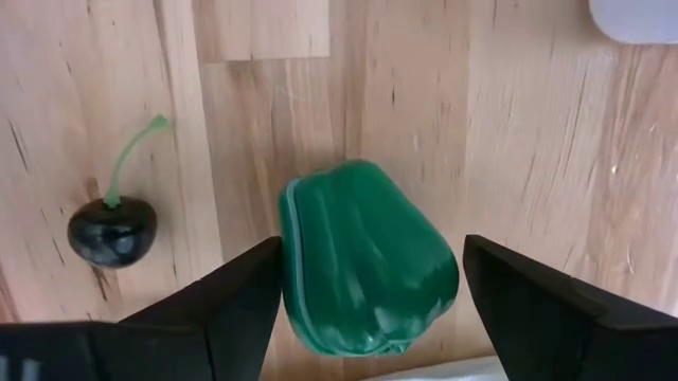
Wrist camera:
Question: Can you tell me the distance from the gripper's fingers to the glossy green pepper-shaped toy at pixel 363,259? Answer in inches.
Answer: 0.8 in.

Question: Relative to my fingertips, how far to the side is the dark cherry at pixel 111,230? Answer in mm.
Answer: 85 mm to the left.

